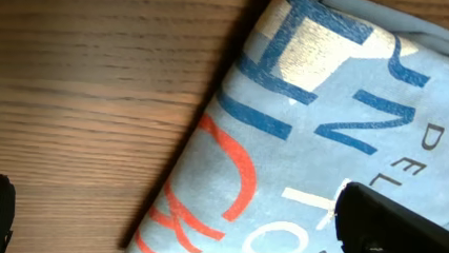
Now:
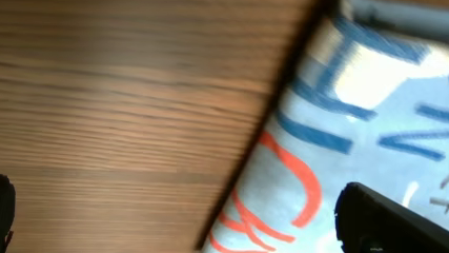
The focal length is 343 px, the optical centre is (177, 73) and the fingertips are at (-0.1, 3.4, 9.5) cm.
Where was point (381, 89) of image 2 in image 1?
[323, 68]
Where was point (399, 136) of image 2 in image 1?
[335, 124]
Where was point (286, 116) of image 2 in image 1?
[228, 95]
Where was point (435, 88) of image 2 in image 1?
[374, 71]
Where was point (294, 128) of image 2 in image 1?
[235, 107]
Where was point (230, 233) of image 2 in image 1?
[158, 229]
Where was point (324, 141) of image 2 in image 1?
[263, 124]
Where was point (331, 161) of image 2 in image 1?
[269, 147]
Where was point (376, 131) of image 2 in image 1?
[315, 116]
